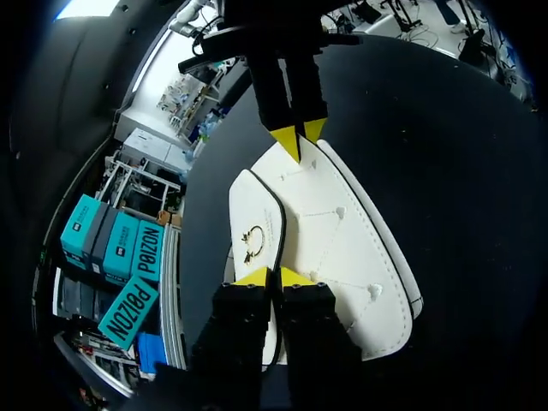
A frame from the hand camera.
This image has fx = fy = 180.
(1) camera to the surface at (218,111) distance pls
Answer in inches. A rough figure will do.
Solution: About 166 in.
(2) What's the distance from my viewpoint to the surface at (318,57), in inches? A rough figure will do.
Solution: About 11 in.
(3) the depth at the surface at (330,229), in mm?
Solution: About 113 mm.
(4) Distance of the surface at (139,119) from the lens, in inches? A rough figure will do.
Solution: About 146 in.
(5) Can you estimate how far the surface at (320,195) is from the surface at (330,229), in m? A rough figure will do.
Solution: About 0.03 m.
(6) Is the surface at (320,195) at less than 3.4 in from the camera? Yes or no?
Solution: No.
